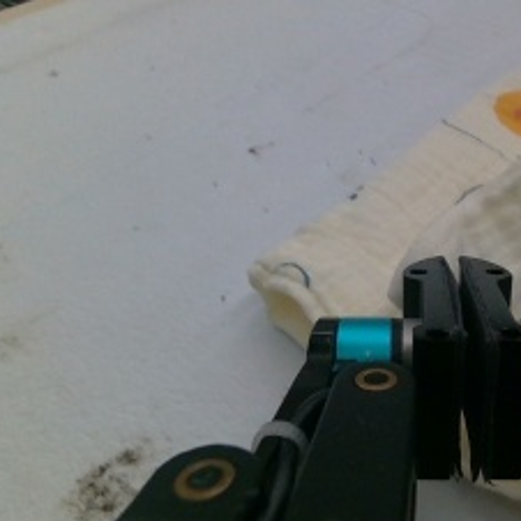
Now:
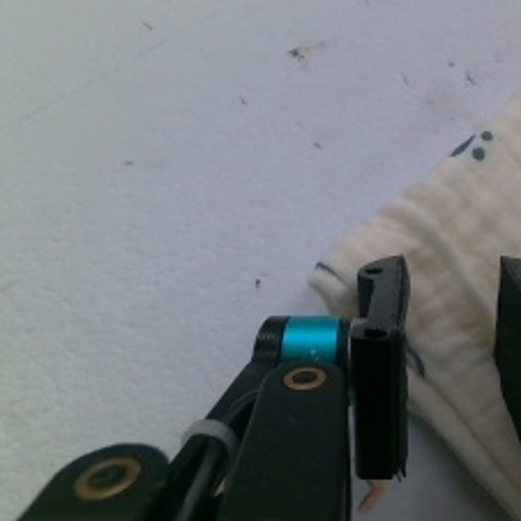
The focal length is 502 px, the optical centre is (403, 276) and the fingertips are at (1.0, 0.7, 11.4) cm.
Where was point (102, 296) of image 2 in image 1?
[118, 311]
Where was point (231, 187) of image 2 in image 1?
[206, 240]
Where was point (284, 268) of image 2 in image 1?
[241, 288]
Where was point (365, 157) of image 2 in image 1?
[298, 216]
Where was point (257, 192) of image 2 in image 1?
[223, 242]
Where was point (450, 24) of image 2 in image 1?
[361, 125]
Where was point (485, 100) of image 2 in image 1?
[382, 175]
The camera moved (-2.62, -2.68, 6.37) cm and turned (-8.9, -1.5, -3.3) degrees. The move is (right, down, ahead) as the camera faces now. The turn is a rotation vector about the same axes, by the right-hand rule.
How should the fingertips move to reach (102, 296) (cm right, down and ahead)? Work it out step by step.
Match in image 1: (118, 311)
Lens distortion: small
Without the rotation = (118, 311) rotated by (8.9, 1.5, 3.3) degrees = (135, 217)
Disparity in y = 217 − 296 = -79 px
Pixels from centre = 217 − 276 = -59 px
Depth = (focal length × move down − pixels from centre × move ahead) / disparity = (502 × (-2.68) − (-59) × 6.37) / (-79) = (-1345.36 − (-375.83)) / (-79) = -969.53 / (-79) = 12.3 cm
Right of the camera = (x − centre x) × depth / focal length = (102 − 403) × 12.3 / 502 = -7.4 cm
Down from the camera = (y − centre y) × depth / focal length = (296 − 276) × 12.3 / 502 = 0.5 cm
Offset = (right, down, depth) − fingertips = (-7.4, 0.5, 12.3) − (1.0, 0.7, 11.4) = (-8.4, -0.2, 0.9) cm
Is that point where the fingertips would close? no
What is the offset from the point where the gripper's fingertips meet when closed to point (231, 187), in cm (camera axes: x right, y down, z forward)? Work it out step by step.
Match in image 1: (206, 240)
Lens distortion: small
Without the rotation = (206, 240) rotated by (8.9, 1.5, 3.3) degrees = (221, 150)
Disparity in y = 150 − 187 = -37 px
Pixels from centre = 150 − 276 = -126 px
Depth = (focal length × move down − pixels from centre × move ahead) / disparity = (502 × (-2.68) − (-126) × 6.37) / (-37) = (-1345.36 − (-802.62)) / (-37) = -542.74 / (-37) = 14.7 cm
Right of the camera = (x − centre x) × depth / focal length = (231 − 403) × 14.7 / 502 = -5.0 cm
Down from the camera = (y − centre y) × depth / focal length = (187 − 276) × 14.7 / 502 = -2.6 cm
Offset = (right, down, depth) − fingertips = (-5.0, -2.6, 14.7) − (1.0, 0.7, 11.4) = (-6.0, -3.3, 3.3) cm
Is that point where the fingertips would close? no
